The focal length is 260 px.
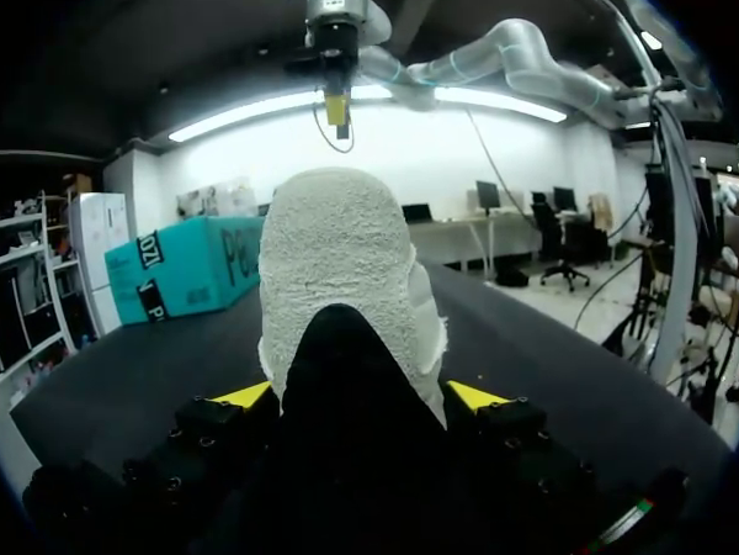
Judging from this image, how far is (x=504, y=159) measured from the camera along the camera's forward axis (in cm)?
318.6

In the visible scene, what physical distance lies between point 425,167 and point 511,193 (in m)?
1.394

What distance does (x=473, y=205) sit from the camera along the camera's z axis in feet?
10.690

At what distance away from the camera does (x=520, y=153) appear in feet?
10.468

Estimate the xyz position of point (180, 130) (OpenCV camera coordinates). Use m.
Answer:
(-2.321, -1.879, 2.209)

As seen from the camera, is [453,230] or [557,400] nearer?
[557,400]

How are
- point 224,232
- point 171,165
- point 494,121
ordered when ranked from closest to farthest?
1. point 224,232
2. point 171,165
3. point 494,121

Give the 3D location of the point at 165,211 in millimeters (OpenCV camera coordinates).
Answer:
(-2919, -995, 2818)

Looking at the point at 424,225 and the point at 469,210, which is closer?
the point at 424,225

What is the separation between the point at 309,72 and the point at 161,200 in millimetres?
3947

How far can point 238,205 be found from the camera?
2694 mm

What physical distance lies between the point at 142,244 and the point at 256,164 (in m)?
3.095

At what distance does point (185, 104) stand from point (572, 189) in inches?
235.30

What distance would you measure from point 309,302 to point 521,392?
0.137 m

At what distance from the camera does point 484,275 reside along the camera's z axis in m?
3.033

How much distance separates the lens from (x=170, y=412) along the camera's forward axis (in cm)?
12.9

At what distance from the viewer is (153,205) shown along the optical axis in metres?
2.580

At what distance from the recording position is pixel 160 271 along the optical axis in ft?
1.125

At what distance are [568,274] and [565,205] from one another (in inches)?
71.84

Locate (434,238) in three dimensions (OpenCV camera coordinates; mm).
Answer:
(871, -526, 3412)

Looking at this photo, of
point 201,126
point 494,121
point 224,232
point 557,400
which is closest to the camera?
point 557,400

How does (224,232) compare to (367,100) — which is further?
(367,100)

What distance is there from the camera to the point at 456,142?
3077 millimetres
